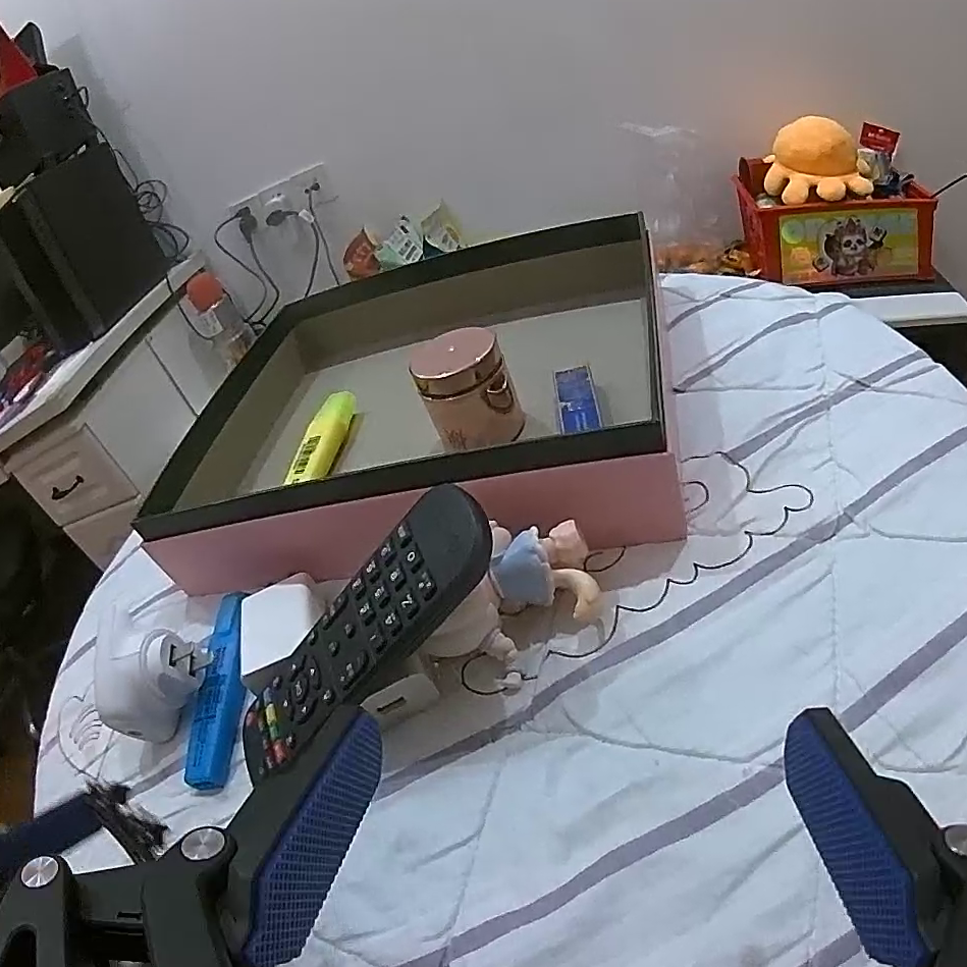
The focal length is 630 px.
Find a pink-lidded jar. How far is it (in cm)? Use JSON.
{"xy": [458, 372], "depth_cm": 28.2}
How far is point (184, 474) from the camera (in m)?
0.321
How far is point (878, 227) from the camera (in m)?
0.861
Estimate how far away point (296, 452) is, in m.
0.375
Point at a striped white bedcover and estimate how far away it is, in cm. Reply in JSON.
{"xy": [582, 952], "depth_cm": 15.7}
